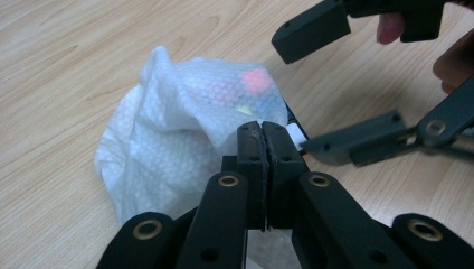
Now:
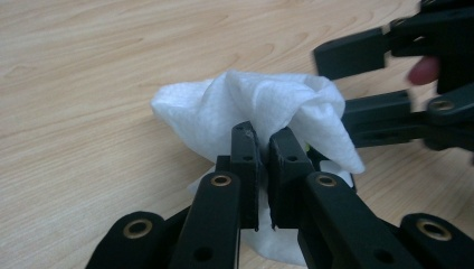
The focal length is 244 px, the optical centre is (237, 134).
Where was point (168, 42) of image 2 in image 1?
[105, 42]
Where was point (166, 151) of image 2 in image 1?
hidden
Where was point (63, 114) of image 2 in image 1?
[14, 152]
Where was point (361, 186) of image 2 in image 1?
hidden
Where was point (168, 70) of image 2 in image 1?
[113, 73]
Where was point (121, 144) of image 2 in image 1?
[86, 165]
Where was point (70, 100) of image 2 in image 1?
[18, 134]
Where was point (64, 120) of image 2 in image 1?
[17, 158]
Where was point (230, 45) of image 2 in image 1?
[173, 28]
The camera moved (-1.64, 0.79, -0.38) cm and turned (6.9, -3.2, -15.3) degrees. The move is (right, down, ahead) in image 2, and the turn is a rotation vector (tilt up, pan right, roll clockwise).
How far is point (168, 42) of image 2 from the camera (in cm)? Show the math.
In image 1: (105, 42)
Lens distortion: small
Corrected for the turn = (105, 42) rotated by (-6.9, 3.2, 15.3) degrees = (150, 49)
Shift in x = 150 - 168 = -18 px
Pixels from centre = 150 - 237 = -87 px
Depth = (focal length * move right - pixels from centre * move ahead) / shift = (244 * (-1.64) - (-87) * (-0.38)) / (-18) = (-400.16 - 33.06) / (-18) = -433.22 / (-18) = 24.1 cm
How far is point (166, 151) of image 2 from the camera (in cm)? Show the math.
In image 1: hidden, so can't triangulate
Depth by eye ~ 17.5 cm
